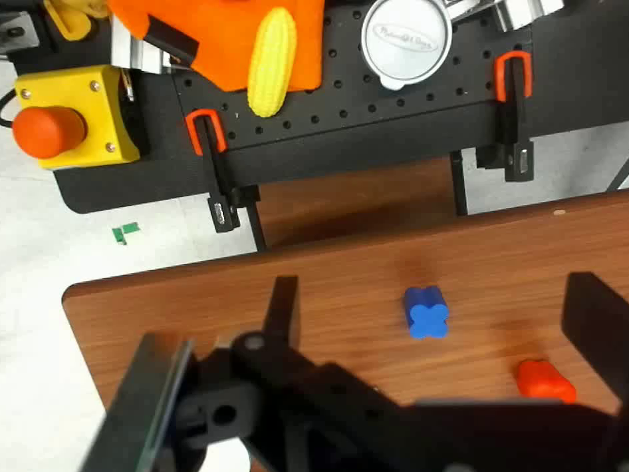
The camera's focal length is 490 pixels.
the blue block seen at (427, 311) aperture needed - 0.039 meters.
